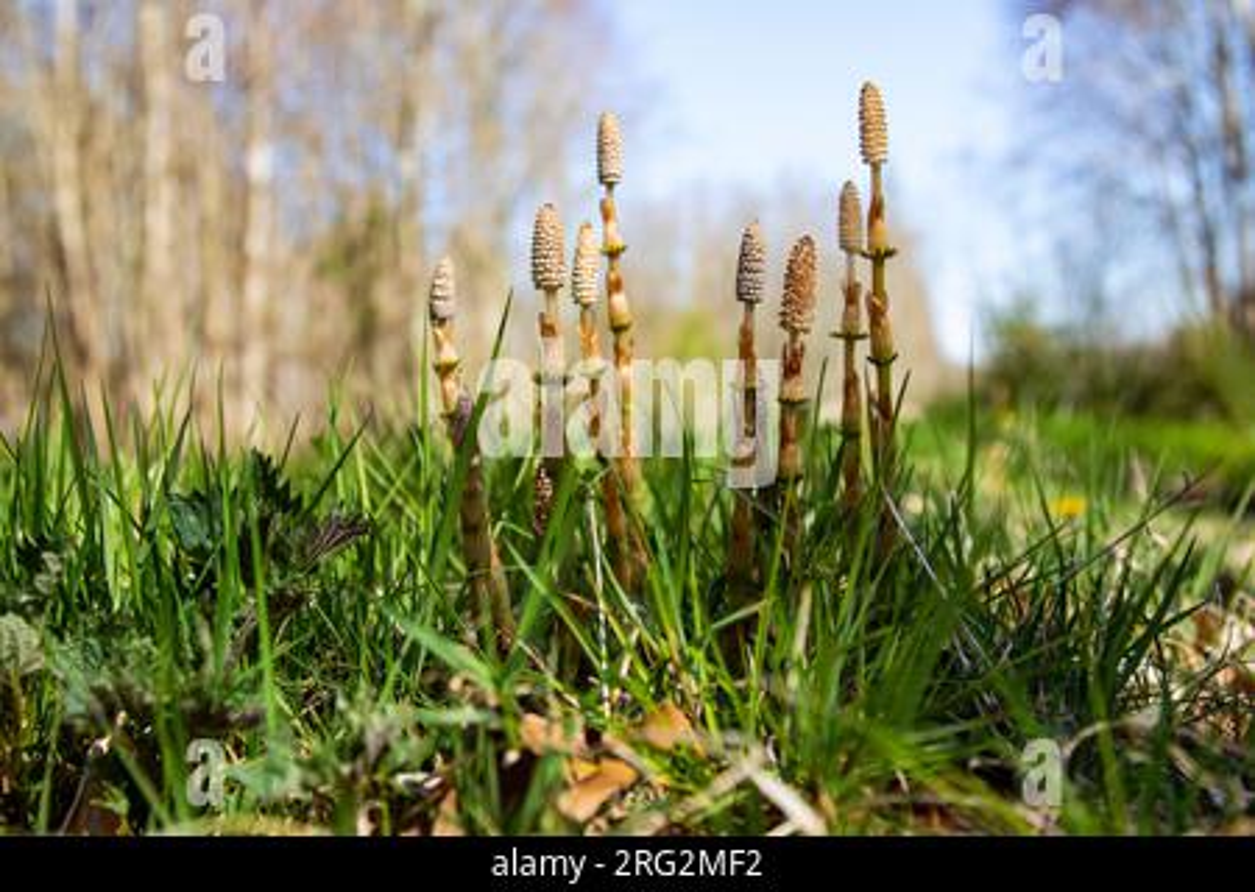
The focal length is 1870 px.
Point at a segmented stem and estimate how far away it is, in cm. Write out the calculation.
Pixel: (475, 486)
Endpoints: (442, 260), (500, 650)
Size in pixels = √((500 − 442)² + (650 − 260)²) = 394 px
Real size ≈ 15.0 cm
Distance = focal length × real size / size in pixels = 1870 × 15.0 / 394 = 71.2 cm
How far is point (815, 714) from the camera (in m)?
0.648
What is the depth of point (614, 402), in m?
0.753
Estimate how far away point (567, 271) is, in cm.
72.3
